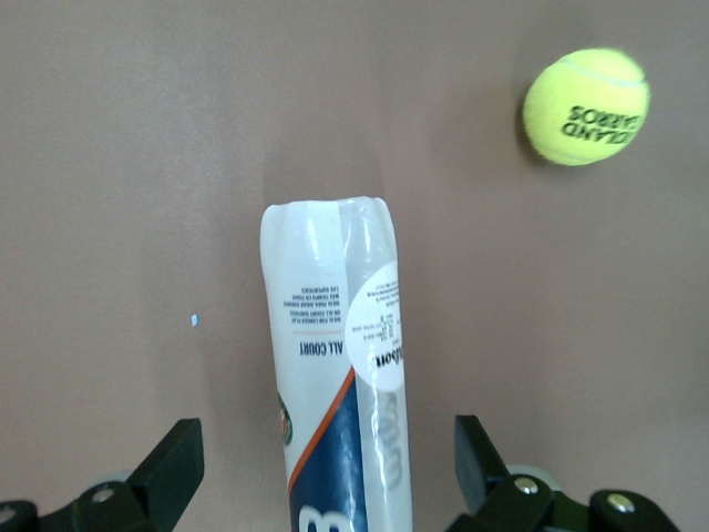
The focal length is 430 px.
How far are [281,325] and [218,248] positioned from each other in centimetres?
7.5

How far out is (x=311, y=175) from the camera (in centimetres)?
26.9

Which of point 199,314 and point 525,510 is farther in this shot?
point 199,314

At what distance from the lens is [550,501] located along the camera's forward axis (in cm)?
9.9

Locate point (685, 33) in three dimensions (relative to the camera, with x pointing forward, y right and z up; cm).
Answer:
(31.4, 24.2, 17.2)

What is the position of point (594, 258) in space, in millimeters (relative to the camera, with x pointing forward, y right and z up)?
(321, 179, 7)

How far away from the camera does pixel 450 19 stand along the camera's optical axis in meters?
0.28

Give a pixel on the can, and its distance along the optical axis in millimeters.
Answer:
(338, 367), 213 millimeters

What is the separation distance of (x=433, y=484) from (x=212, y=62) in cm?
32.1

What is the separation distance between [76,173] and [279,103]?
123 mm

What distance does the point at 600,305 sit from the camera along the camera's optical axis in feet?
1.07

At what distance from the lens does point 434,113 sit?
28.1cm

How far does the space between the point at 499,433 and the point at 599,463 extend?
100 mm

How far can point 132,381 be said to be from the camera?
0.26 meters

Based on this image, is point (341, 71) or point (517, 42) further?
point (517, 42)

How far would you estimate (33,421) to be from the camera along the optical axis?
252 millimetres

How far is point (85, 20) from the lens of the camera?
0.23m

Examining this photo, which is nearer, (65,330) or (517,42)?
(65,330)
